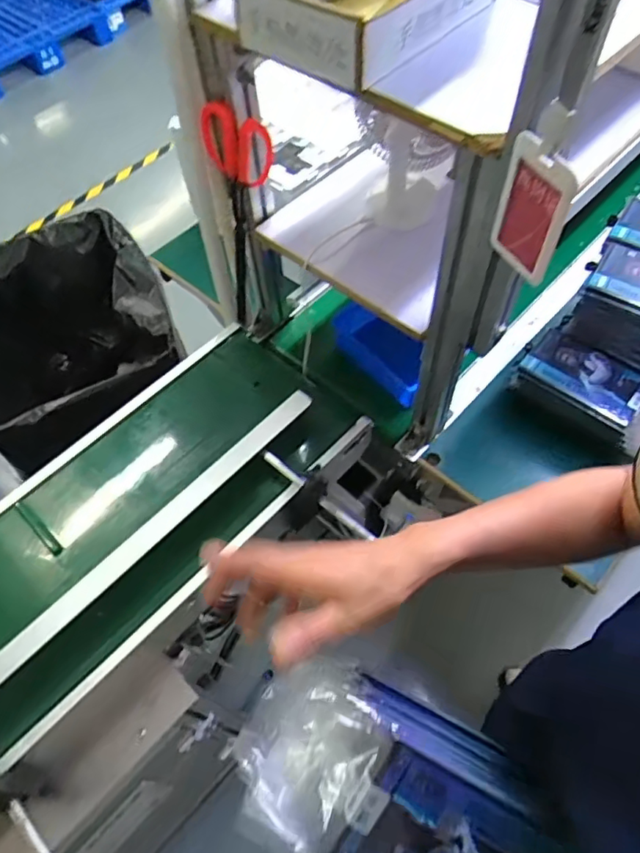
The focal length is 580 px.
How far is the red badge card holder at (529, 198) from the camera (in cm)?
47.1
